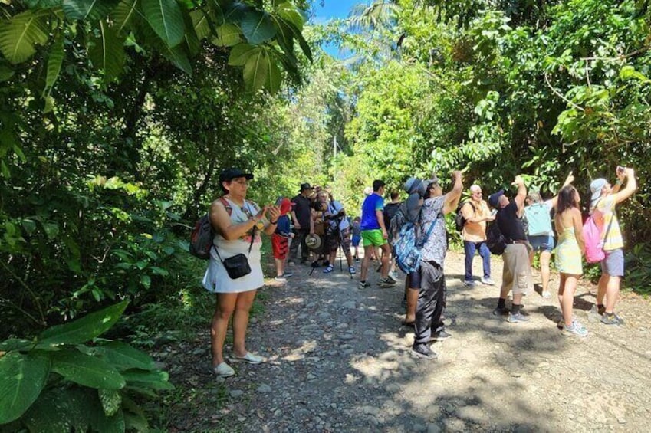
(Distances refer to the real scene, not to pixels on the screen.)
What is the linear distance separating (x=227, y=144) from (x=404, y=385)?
5390 millimetres

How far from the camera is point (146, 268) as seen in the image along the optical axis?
404cm

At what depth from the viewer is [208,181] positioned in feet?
27.1

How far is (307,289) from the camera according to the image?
6805 mm

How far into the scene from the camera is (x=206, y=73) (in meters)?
6.39

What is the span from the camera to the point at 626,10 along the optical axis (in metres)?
6.15

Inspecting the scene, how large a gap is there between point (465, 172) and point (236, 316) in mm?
7997

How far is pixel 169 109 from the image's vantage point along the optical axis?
6281 mm

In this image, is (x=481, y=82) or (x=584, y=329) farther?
(x=481, y=82)

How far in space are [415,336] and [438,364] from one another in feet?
1.17

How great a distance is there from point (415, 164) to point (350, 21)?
361 inches

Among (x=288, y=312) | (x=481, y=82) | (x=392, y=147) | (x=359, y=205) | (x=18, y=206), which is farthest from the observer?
(x=359, y=205)

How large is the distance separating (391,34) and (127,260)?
1185 centimetres

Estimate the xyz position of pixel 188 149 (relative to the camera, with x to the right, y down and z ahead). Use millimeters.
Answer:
(-2166, -1053, 6332)

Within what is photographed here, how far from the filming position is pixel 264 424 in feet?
9.71

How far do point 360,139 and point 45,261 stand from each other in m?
13.7

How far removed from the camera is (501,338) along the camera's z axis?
4516 millimetres

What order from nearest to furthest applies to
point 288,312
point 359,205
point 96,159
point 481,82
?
point 96,159 → point 288,312 → point 481,82 → point 359,205

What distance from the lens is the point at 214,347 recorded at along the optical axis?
3529 millimetres

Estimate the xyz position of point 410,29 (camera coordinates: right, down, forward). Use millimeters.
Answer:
(2419, -5318, 11406)

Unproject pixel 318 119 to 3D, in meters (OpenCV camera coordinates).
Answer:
(-0.36, -4.98, 20.69)

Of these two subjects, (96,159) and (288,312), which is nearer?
(96,159)

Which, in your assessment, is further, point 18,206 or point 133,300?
point 133,300
